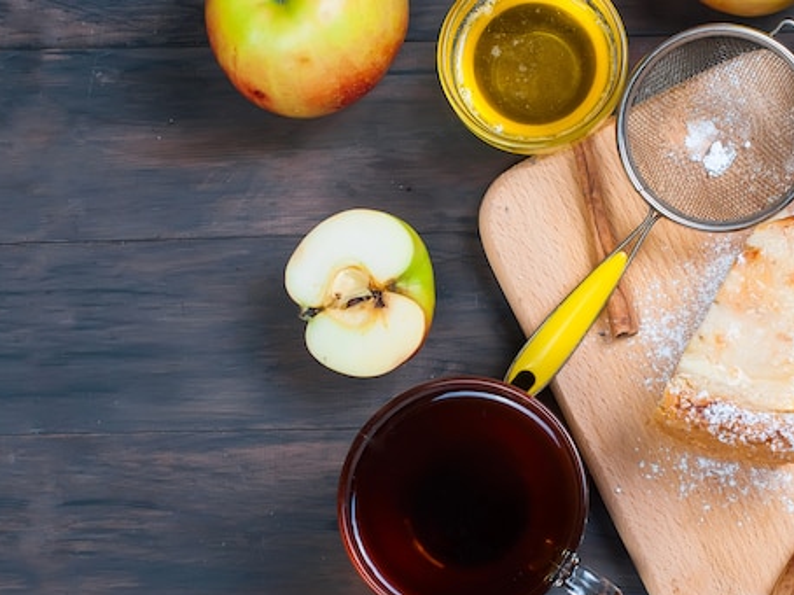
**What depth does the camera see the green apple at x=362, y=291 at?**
67.8 centimetres

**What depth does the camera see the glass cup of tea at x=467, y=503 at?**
64.5 centimetres

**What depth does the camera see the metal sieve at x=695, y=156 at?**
71.0 centimetres

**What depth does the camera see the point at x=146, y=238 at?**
74.0 centimetres

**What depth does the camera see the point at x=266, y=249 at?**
73.6 centimetres

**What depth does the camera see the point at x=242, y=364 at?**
73.7 centimetres

